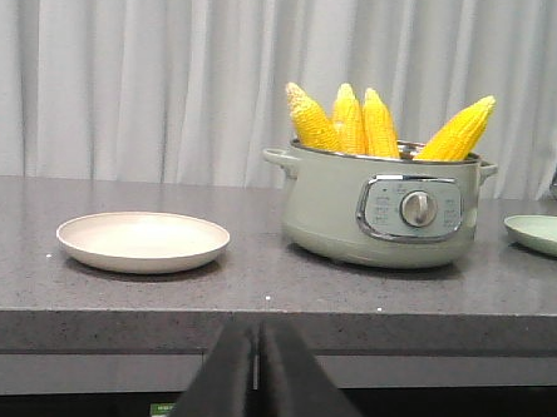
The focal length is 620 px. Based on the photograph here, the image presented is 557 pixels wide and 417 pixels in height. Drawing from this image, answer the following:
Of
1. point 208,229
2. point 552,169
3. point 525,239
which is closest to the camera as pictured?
point 208,229

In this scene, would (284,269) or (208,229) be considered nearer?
(284,269)

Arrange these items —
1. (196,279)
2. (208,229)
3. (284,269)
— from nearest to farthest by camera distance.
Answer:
(196,279) → (284,269) → (208,229)

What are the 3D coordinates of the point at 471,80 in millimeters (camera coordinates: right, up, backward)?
(373, 248, -1230)

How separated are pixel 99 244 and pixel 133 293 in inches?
5.24

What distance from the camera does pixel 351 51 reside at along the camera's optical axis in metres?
1.163

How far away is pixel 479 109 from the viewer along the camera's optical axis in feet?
2.558

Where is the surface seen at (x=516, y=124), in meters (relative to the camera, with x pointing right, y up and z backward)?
(0.464, 0.164, -1.245)

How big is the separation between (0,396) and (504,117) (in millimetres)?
1049

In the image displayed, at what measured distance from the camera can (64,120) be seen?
1094 millimetres

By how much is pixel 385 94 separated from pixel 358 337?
0.702 metres

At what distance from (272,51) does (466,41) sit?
1.204 ft

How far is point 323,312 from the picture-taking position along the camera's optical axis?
0.588 metres

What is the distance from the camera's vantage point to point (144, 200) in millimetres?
979

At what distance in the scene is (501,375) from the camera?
2.146ft

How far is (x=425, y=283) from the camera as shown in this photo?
2.268 feet

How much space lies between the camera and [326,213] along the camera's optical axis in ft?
2.305

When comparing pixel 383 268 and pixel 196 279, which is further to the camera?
pixel 383 268

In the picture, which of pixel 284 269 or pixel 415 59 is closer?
pixel 284 269

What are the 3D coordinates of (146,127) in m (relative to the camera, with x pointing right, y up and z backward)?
(-0.241, 0.148, -1.127)

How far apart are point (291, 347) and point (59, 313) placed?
0.480 m

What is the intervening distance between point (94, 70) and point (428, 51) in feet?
2.044

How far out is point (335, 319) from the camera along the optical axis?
591 millimetres
